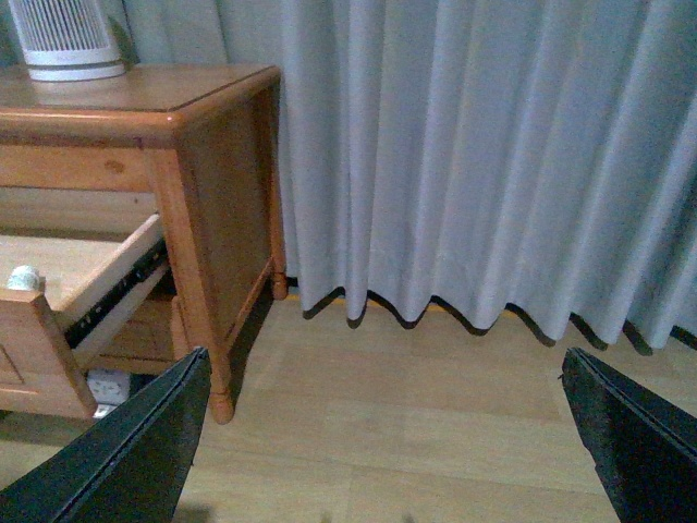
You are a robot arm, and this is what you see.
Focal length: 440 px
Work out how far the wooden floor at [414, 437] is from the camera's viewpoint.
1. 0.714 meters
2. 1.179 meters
1.

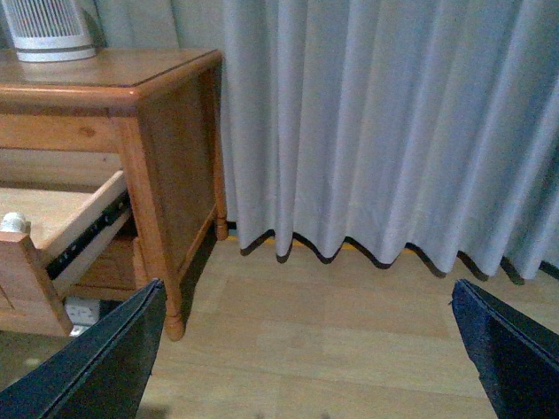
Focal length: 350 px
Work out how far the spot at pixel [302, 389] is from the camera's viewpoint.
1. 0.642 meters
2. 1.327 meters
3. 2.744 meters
1.

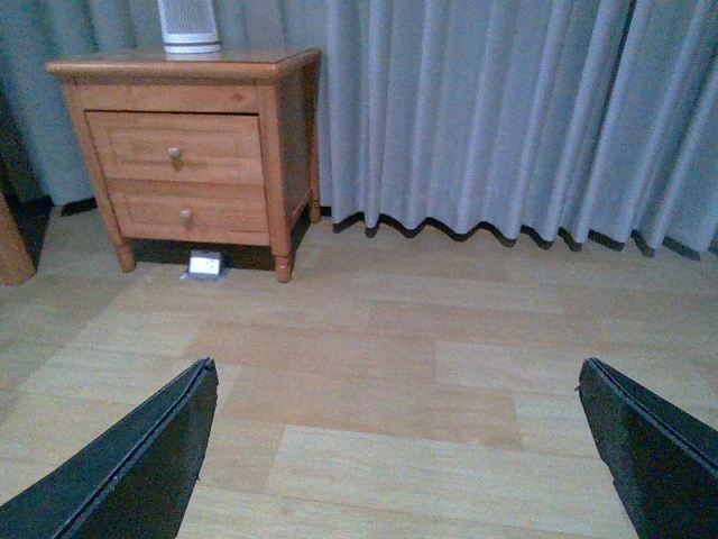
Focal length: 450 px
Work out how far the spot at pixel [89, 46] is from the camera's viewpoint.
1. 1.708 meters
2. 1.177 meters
2.

